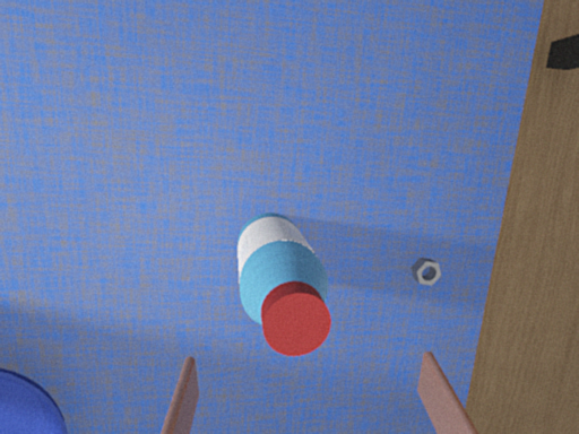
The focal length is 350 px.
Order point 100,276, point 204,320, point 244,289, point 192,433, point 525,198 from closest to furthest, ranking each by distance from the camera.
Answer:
1. point 244,289
2. point 100,276
3. point 204,320
4. point 192,433
5. point 525,198

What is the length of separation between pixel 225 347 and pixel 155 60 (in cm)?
21.7

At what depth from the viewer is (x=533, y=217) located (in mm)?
1253

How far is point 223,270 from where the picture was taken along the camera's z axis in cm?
26.8

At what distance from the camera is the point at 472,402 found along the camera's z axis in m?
1.40

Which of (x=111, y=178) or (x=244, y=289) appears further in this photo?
(x=111, y=178)

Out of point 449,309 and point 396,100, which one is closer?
point 396,100

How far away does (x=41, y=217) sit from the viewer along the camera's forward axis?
23.9 cm

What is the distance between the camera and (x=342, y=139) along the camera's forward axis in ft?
0.85

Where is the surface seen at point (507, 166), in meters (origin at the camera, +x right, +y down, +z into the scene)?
(0.177, -0.041, 0.286)

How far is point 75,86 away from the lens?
0.739 ft

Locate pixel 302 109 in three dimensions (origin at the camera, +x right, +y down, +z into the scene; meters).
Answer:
(0.009, -0.077, 0.250)

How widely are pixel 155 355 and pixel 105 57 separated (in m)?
0.22

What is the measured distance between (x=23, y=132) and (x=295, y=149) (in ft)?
0.59

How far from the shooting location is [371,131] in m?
0.26

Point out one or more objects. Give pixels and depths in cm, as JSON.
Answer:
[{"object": "nut", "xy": [430, 275], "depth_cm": 29.2}, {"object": "bottle", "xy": [283, 285], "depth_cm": 15.8}]

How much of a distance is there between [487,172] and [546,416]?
174.7 centimetres

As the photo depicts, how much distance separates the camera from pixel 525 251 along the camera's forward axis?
128.0 cm
